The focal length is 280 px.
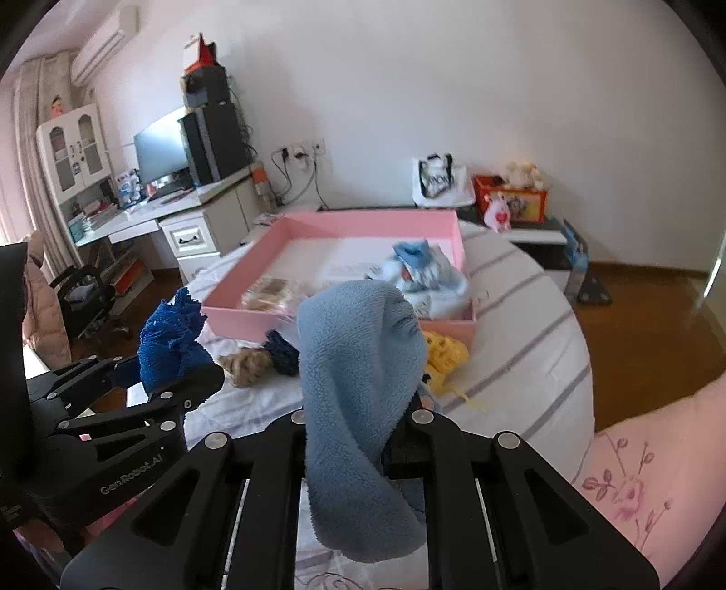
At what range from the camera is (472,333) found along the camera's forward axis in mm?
226

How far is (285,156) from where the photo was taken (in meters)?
1.370

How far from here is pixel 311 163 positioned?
4.528 feet

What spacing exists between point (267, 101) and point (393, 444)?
1.614 m

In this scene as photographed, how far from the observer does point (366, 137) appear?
1.256 meters

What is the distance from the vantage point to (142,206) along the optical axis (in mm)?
1302

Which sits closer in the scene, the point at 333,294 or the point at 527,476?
the point at 527,476

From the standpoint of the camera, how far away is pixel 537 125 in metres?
1.021

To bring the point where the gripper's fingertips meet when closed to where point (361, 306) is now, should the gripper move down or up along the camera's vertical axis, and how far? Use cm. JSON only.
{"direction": "up", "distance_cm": 3.2}

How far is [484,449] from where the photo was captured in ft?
0.208

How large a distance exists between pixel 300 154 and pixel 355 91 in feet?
1.491

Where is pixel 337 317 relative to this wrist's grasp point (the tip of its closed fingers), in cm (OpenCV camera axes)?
(-0.7, -2.9, -4.8)

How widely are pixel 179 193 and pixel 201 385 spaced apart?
149.6 centimetres

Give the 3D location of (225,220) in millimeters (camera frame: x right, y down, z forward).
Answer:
(-629, -339, 1177)

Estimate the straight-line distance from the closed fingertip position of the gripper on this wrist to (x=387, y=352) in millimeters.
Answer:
47

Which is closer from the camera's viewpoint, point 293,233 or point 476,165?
point 293,233

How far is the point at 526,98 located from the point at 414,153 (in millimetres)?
685

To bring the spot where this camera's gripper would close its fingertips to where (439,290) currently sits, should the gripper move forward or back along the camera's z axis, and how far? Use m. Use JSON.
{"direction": "forward", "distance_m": 0.097}

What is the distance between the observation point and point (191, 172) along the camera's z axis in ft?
3.740

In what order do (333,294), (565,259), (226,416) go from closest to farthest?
(333,294), (226,416), (565,259)

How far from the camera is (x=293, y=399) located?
0.235m

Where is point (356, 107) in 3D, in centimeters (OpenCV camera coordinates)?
(-1.3, -91.1, 116.5)

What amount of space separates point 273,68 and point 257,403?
5.089ft

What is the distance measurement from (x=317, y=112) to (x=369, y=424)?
4.905 ft

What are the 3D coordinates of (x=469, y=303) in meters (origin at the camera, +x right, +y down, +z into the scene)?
(0.095, 0.010, 0.229)

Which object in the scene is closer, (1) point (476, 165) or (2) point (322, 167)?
(1) point (476, 165)

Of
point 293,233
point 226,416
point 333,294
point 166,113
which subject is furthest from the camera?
point 166,113
